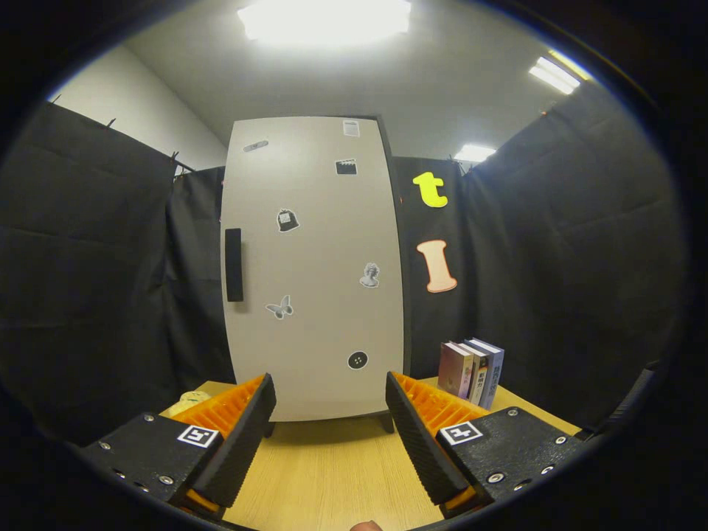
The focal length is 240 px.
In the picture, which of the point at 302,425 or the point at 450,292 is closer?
the point at 302,425

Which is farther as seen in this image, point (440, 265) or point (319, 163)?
point (440, 265)

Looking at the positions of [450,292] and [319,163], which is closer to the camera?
[319,163]

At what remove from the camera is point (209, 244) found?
1039mm

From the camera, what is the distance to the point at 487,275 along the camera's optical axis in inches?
39.41

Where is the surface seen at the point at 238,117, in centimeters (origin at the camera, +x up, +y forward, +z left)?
(175.3, 179.9, 111.5)

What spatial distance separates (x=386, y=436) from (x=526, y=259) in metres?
0.89

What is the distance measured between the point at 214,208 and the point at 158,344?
0.86 metres

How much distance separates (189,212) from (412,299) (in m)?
1.27

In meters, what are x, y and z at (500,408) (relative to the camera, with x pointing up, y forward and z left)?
(-0.446, 0.465, -0.426)

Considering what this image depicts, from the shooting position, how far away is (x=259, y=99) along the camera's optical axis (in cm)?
157.6

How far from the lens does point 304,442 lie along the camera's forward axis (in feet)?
1.47

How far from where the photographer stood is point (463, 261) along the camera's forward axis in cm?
110.0

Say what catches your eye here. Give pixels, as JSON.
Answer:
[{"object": "cabinet", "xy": [316, 265]}, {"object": "bare wooden tabletop", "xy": [335, 472]}]

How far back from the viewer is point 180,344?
0.85 m

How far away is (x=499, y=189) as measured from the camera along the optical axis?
3.085 ft

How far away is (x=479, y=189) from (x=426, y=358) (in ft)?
3.28

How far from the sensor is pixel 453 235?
3.722 feet
